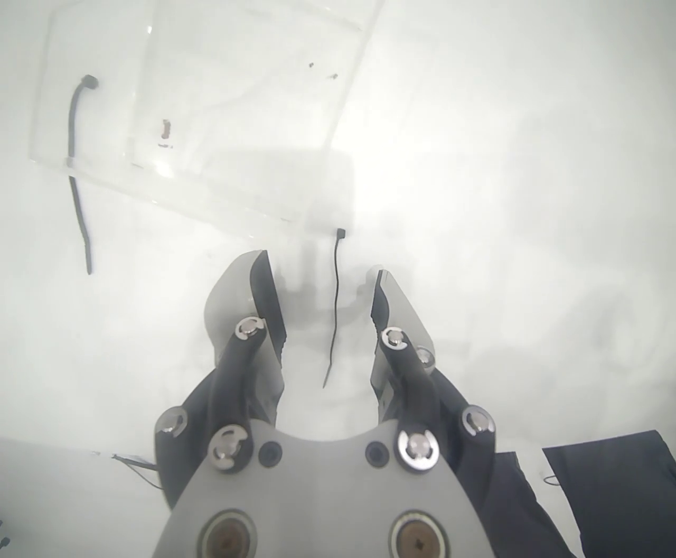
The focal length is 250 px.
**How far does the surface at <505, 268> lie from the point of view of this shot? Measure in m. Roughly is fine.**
0.13 m

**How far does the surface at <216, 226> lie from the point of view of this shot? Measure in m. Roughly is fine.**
0.12 m

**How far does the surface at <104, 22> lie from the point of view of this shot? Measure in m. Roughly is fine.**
0.09 m

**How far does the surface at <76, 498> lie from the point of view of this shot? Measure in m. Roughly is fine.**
0.20 m

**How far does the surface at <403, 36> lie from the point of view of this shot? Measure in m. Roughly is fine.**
0.10 m

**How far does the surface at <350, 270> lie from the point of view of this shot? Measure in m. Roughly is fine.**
0.13 m

